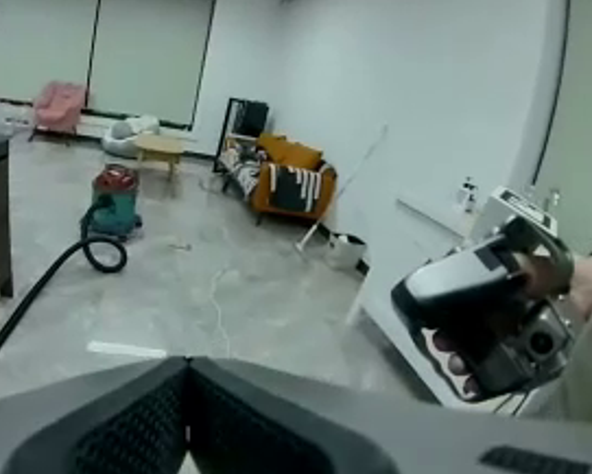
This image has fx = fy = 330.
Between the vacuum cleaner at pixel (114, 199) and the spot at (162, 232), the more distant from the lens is the spot at (162, 232).
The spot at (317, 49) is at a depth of 3.36m.
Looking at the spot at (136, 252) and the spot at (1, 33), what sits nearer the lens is the spot at (136, 252).
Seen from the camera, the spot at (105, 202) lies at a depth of 1.82m.
